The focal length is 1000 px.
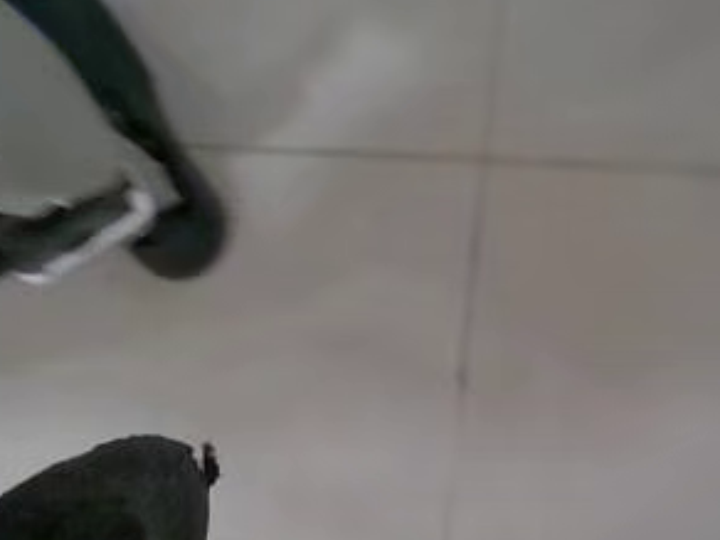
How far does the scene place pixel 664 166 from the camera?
63.3cm

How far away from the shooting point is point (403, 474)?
0.667 meters

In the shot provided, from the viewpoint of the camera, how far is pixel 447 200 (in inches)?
24.27

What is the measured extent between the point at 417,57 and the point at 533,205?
0.117 meters

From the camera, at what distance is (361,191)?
0.608 m

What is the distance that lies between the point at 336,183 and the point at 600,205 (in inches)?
6.68

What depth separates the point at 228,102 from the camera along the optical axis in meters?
0.584

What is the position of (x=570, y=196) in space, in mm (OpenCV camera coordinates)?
(133, -47, 627)

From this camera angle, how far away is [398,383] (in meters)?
0.647

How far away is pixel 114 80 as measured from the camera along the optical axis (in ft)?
1.717

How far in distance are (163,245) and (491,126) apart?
0.676ft

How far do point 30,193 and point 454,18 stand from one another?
0.375 m

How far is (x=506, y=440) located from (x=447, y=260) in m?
0.137

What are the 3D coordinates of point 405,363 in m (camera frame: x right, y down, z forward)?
(0.030, 0.061, 0.644)

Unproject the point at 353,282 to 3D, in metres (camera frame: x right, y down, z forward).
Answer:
(-0.003, 0.008, 0.624)

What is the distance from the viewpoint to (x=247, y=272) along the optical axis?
2.015 ft

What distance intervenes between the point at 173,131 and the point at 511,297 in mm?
232

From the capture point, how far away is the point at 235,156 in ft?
1.949
